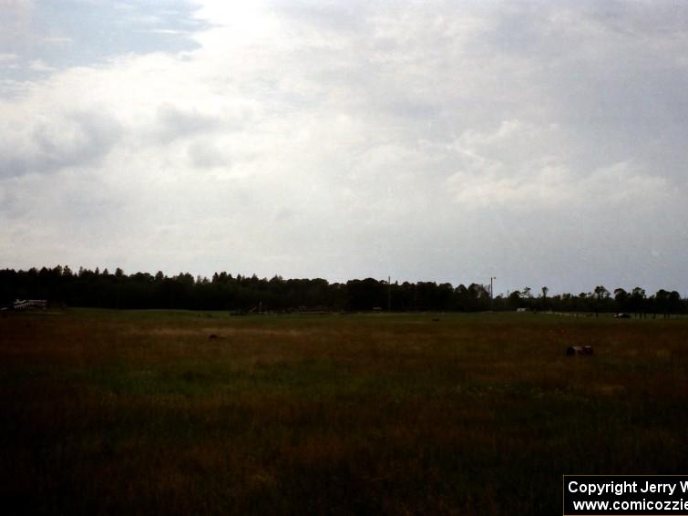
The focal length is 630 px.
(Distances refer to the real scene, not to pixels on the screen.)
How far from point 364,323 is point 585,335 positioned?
2940cm

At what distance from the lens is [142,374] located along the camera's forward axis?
800 inches

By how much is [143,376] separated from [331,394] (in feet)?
22.2

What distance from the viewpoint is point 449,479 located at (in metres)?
9.12

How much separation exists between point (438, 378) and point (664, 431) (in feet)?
28.1

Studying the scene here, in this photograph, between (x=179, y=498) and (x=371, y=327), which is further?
(x=371, y=327)

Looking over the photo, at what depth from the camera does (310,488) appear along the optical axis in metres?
8.74

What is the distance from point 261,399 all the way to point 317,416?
2.43m

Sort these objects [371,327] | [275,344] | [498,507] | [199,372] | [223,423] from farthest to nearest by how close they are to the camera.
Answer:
[371,327], [275,344], [199,372], [223,423], [498,507]

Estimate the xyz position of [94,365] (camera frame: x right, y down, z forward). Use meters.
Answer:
(-9.06, 3.89, 22.96)

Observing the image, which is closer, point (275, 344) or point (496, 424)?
point (496, 424)

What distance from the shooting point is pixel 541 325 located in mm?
69544

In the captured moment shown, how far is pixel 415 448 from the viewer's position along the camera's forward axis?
10733mm

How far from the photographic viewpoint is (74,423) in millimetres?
12714

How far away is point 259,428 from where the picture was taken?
40.3 ft

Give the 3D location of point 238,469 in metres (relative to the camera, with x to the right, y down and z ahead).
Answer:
(-1.58, 3.18, 9.47)

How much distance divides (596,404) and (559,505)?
7991 mm

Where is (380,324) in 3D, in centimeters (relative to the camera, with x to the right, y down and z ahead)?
(399, 723, 6906)

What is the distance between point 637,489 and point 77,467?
8.15 m

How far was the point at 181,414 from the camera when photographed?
13.7 m

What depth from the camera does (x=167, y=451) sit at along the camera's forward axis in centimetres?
1054

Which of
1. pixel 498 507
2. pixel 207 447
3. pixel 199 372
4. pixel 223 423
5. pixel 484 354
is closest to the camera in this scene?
pixel 498 507

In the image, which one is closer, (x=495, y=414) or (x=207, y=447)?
(x=207, y=447)
